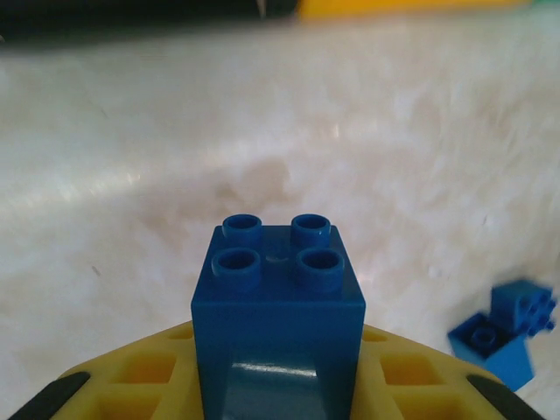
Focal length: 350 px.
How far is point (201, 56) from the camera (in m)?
0.158
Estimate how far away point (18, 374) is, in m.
0.164
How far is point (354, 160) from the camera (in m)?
0.190
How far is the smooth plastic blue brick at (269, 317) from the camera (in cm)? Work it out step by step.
Actual span ≈ 3.2 cm
Edge pixels: (192, 317), (363, 317)
Span in the image = 363 − 192 = 171 px
Depth = focal length × actual span / span in the image = 350 × 3.2 / 171 = 6.5 cm
